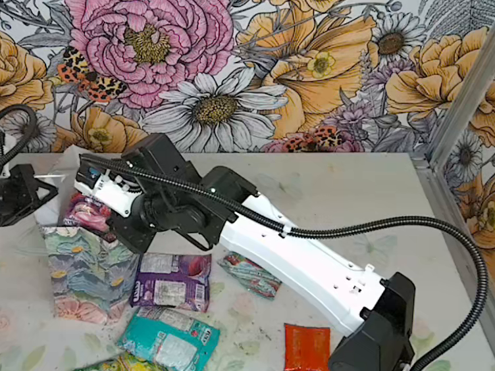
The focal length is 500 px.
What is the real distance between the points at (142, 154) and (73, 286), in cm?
37.0
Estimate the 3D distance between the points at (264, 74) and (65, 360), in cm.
71.5
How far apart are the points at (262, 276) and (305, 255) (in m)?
0.45
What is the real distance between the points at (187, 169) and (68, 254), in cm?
29.3
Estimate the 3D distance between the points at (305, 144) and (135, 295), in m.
0.60
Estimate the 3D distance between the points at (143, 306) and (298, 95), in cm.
59.0
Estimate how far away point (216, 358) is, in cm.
91.2
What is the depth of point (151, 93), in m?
1.13
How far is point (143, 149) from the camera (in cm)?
61.0
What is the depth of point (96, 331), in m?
0.94
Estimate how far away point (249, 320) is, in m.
0.96
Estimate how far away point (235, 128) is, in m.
1.22
